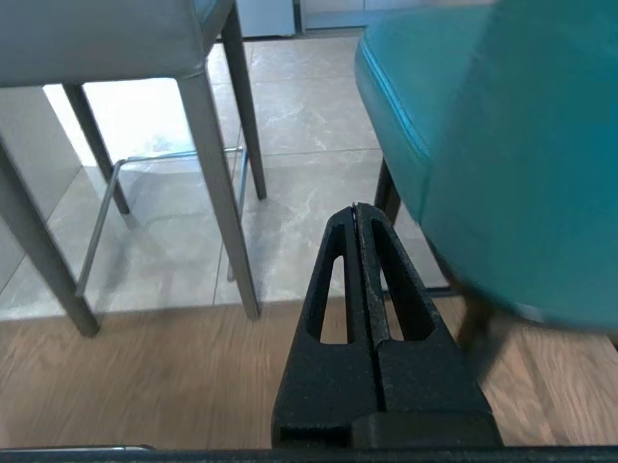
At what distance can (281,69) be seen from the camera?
6.242 feet

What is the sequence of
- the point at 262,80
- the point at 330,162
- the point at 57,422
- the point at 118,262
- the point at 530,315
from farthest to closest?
the point at 262,80 > the point at 330,162 > the point at 118,262 > the point at 57,422 > the point at 530,315

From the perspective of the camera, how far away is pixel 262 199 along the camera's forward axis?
1.228 meters

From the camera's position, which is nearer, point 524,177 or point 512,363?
point 524,177

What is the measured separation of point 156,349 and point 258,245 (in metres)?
0.357

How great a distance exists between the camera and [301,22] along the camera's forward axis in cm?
227.1

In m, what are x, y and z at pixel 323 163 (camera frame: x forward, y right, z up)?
(1.349, 0.047, 0.222)

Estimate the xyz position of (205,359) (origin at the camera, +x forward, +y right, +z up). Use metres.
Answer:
(0.850, -0.213, -0.263)

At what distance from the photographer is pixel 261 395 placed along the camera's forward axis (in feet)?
2.600

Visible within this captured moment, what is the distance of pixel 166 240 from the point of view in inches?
43.97

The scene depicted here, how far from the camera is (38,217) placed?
724mm

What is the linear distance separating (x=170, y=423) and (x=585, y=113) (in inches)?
32.07

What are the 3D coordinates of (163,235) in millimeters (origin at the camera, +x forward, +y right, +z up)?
(1130, -393, -11)

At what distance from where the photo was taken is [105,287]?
100.3 cm

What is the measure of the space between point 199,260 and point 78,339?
0.315 metres

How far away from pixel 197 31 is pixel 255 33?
1.848 m

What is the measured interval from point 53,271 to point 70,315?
11.9 centimetres

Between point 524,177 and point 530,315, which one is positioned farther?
point 530,315

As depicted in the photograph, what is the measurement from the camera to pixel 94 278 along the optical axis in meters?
1.026

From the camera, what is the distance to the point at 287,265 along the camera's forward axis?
103.1 centimetres

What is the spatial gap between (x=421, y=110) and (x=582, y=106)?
0.159 metres

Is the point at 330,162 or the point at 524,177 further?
the point at 330,162

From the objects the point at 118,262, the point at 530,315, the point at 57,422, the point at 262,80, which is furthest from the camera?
the point at 262,80
